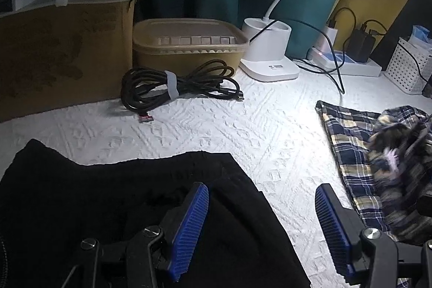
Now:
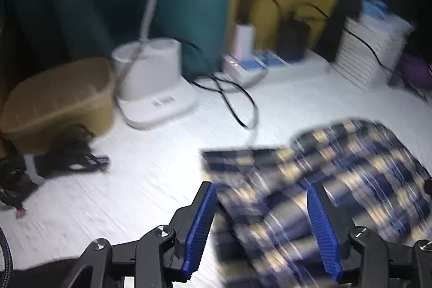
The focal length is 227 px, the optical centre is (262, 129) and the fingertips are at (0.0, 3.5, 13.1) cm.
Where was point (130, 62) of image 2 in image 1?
[259, 29]
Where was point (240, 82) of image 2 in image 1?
[325, 67]
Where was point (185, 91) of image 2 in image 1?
[290, 64]
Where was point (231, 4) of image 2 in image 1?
[332, 9]
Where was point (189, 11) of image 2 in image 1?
[306, 7]
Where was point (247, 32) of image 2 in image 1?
[333, 33]
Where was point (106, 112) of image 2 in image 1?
[239, 60]
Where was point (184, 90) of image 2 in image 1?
[289, 63]
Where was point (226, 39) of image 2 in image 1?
[320, 34]
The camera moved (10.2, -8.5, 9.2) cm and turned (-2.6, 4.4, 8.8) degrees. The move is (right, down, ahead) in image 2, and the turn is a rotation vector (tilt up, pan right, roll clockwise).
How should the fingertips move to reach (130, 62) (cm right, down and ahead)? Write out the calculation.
In image 1: (259, 29)
Lens distortion: too large to triangulate
Depth ≈ 22.4 cm
Right of the camera ≈ -15.4 cm
Down from the camera ≈ -7.8 cm
From the fingertips = (right, down, depth) − fingertips = (-15.4, -7.8, 22.4) − (0.0, 3.5, 13.1) = (-15.4, -11.3, 9.3) cm
Between the fingers? no
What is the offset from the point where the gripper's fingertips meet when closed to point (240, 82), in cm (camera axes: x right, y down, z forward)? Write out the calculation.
In image 1: (325, 67)
Lens distortion: too large to triangulate
Depth ≈ 32.9 cm
Right of the camera ≈ -3.2 cm
Down from the camera ≈ -7.0 cm
From the fingertips = (right, down, depth) − fingertips = (-3.2, -7.0, 32.9) − (0.0, 3.5, 13.1) = (-3.2, -10.5, 19.8) cm
Between the fingers? no
